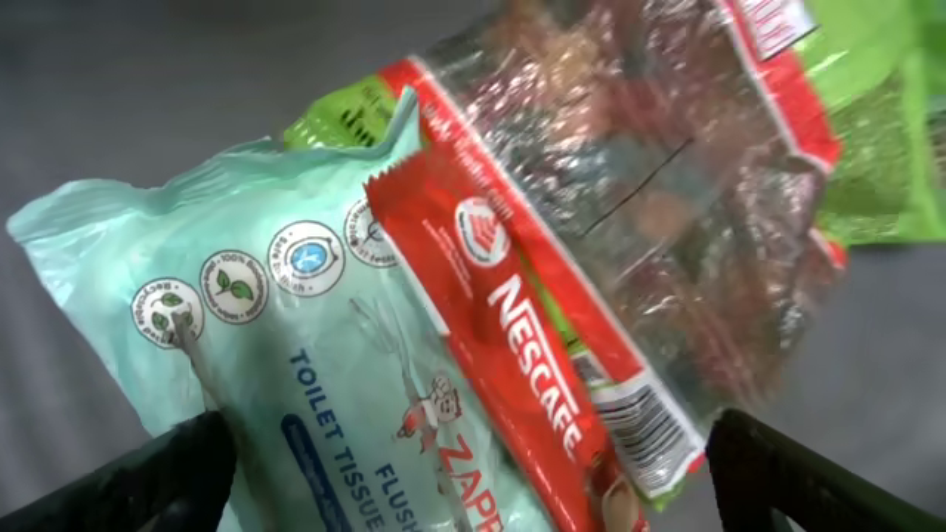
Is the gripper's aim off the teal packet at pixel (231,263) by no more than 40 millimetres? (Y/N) N
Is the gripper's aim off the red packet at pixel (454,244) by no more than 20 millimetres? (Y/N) N
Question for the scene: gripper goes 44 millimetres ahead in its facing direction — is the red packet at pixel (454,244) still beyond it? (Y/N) N
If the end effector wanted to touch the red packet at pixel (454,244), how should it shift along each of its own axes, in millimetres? 3 millimetres to the left, 34 millimetres up, 18 millimetres forward
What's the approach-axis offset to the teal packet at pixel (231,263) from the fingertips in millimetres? 10 millimetres
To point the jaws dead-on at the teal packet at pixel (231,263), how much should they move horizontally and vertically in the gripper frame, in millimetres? 45 millimetres to the left, 33 millimetres up
